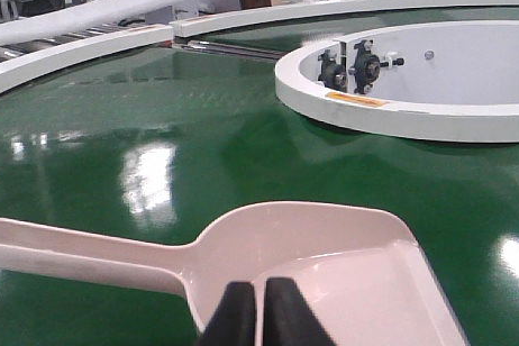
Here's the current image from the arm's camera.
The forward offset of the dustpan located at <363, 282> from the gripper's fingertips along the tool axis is 0.243 m.
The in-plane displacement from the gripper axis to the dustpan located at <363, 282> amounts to 0.081 m right and 0.144 m down.
